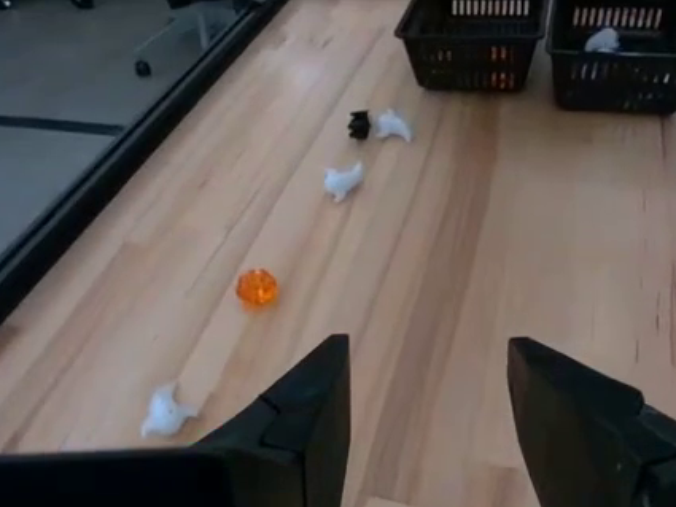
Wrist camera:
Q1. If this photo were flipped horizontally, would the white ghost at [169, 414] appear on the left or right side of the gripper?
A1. right

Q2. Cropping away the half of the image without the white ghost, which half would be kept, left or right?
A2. left

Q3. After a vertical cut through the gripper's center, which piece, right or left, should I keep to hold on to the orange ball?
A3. left

